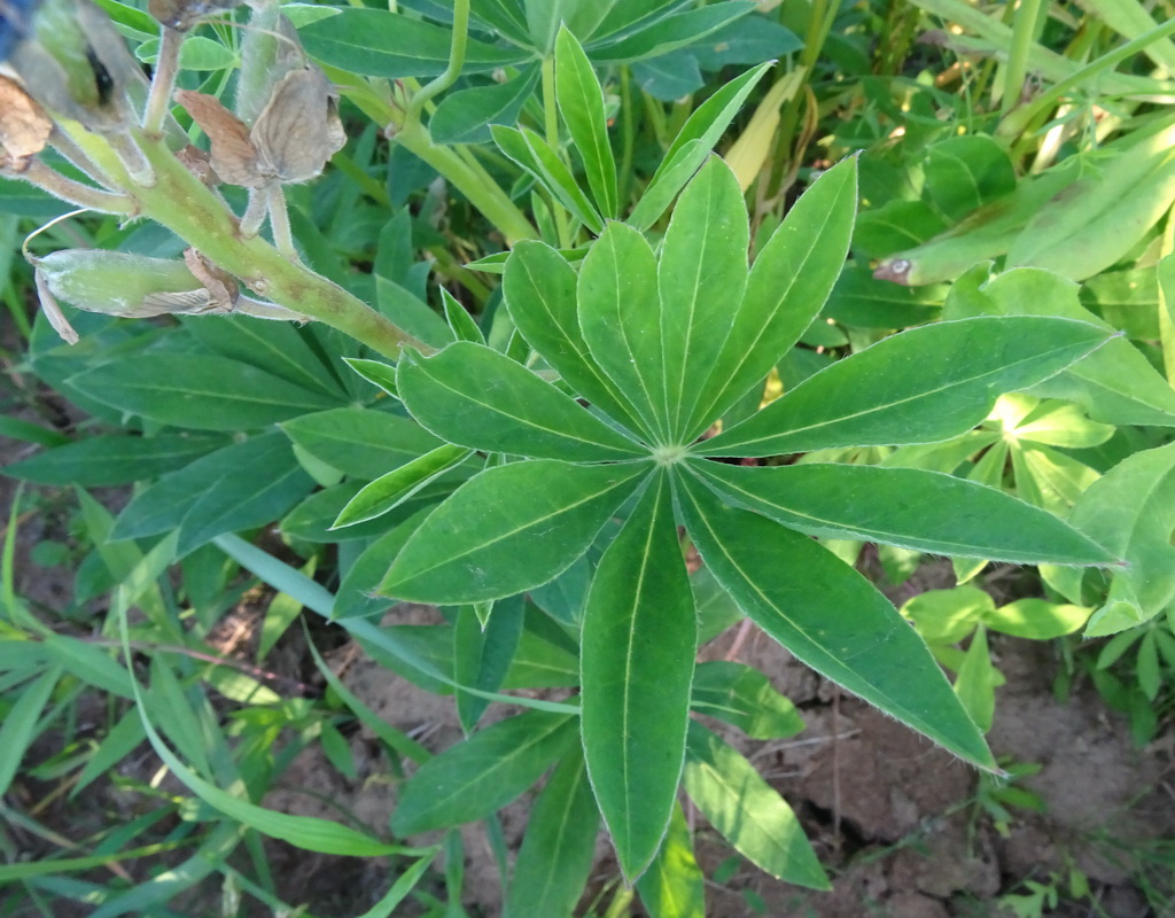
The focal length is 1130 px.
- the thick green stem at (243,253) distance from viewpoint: 8.9 in
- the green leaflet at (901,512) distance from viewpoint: 9.4 in
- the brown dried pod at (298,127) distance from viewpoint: 8.0 in
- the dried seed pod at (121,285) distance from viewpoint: 8.4 in
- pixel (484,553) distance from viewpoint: 9.7 in
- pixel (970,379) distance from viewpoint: 9.5 in
